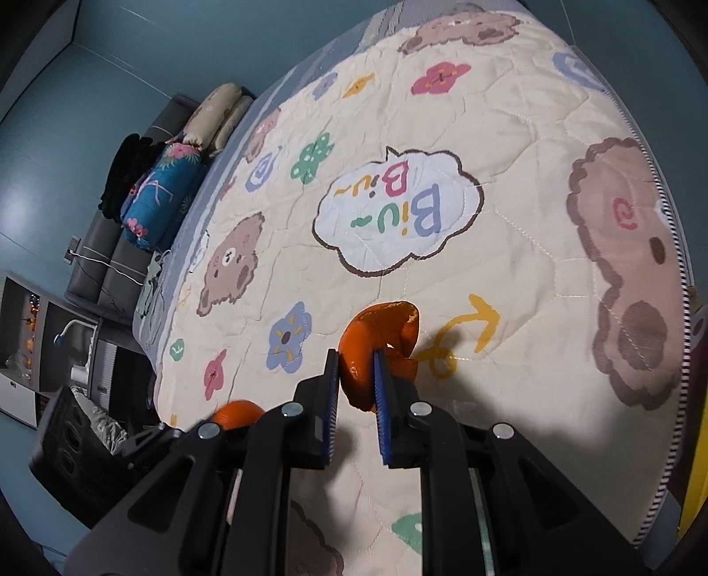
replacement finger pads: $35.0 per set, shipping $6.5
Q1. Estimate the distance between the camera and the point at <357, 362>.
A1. 113 millimeters

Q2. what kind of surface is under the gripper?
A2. It's a cream quilted bed cover with a cartoon print.

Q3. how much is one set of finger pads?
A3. $35.0

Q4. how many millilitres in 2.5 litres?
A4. 2500 ml

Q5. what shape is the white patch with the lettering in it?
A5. It's a puffy cloud shape with a dark outline.

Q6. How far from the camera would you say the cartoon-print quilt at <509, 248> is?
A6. 156 millimeters

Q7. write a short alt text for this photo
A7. A black gripper with a shiny orange object at its fingertips, above a quilt printed with bears and flowers.

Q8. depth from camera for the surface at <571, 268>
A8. 123 millimeters

